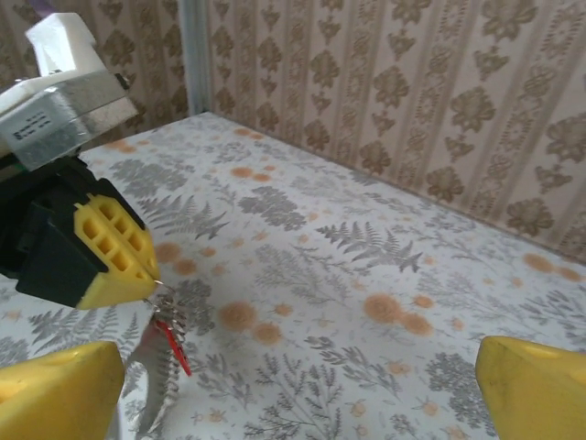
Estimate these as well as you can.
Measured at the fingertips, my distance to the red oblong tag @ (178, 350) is 168mm.
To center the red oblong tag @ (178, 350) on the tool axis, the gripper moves 78mm to the left and 105mm down.
